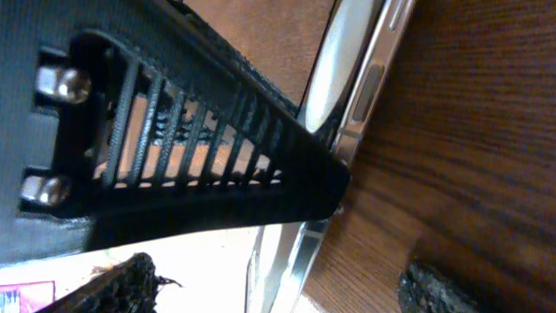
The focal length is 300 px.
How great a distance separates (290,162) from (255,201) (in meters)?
0.013

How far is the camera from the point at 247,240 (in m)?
0.193

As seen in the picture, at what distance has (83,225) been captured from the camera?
62 millimetres

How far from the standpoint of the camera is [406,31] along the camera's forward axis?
0.109 metres

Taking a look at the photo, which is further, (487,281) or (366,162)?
(366,162)

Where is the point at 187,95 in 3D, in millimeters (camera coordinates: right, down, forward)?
(-18, -12, 61)

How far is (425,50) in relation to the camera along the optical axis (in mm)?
102

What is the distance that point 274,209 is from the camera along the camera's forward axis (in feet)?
0.252

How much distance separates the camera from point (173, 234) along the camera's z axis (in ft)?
0.232

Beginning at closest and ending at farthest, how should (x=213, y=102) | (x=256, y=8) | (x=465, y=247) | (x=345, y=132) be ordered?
1. (x=213, y=102)
2. (x=465, y=247)
3. (x=345, y=132)
4. (x=256, y=8)

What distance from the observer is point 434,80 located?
3.87 inches

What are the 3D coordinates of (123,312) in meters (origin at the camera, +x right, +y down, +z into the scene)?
(-0.040, 0.041, 0.079)

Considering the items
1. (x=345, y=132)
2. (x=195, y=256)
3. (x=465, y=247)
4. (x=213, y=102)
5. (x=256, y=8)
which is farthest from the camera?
(x=195, y=256)

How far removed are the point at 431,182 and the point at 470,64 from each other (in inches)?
1.46

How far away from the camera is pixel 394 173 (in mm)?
108

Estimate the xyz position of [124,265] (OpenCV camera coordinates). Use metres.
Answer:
(-0.041, 0.030, 0.082)

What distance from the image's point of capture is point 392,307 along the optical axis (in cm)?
10.4

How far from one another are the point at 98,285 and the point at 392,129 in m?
0.101

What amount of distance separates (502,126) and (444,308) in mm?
50

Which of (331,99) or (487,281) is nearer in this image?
(487,281)

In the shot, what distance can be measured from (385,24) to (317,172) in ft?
0.196

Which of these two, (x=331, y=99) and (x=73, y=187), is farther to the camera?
(x=331, y=99)
